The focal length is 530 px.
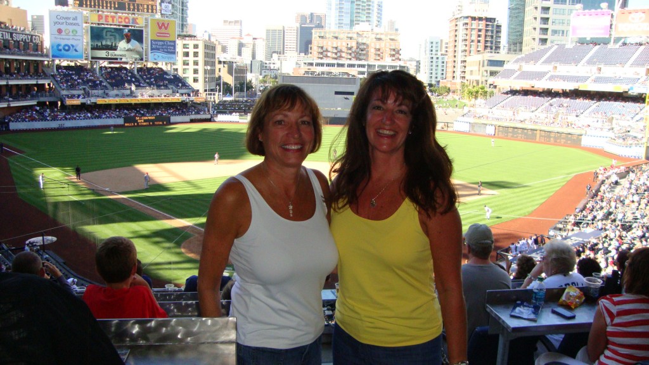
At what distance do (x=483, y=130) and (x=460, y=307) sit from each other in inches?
2070

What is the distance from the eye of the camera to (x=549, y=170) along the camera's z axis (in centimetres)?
3250

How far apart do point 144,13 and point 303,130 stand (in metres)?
65.6

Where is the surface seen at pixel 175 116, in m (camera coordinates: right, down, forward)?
(-15.15, -6.72, 54.09)

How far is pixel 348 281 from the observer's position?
2.78 metres

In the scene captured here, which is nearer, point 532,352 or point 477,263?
point 532,352

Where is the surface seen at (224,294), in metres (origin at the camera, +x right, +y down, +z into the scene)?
(-0.69, 0.77, 3.67)

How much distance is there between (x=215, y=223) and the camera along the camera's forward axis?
256 cm

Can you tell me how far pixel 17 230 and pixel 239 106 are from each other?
4962 centimetres

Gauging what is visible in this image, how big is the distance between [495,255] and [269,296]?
15379 mm

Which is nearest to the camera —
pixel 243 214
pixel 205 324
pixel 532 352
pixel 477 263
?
pixel 205 324

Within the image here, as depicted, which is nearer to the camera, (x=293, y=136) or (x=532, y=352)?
(x=293, y=136)

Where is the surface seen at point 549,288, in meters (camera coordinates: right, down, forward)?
(1.56, 0.74, 3.69)

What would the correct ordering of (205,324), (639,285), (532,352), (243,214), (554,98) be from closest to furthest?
1. (205,324)
2. (243,214)
3. (639,285)
4. (532,352)
5. (554,98)

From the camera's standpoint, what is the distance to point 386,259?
2.64 meters

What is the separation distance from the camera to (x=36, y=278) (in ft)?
3.83

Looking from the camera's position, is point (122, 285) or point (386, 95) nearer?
point (386, 95)

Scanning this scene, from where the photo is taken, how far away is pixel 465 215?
20875 millimetres

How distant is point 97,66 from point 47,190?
48563 millimetres

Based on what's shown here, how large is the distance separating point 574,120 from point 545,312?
52168mm

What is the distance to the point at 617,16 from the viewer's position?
58125 mm

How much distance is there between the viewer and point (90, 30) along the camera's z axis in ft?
183

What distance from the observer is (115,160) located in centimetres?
3161
